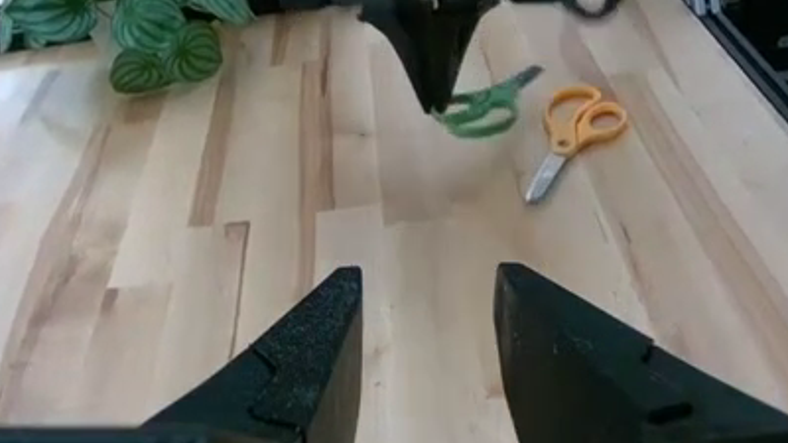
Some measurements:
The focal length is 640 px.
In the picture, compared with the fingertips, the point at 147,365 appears lower.
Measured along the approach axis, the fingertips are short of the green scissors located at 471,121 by 351 mm.
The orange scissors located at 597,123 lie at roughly 445 mm from the camera.
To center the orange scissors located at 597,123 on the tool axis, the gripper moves 148 mm right and 60 mm down.
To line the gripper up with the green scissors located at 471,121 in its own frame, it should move 62 mm right and 62 mm down.
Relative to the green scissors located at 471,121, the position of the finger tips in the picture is lower.
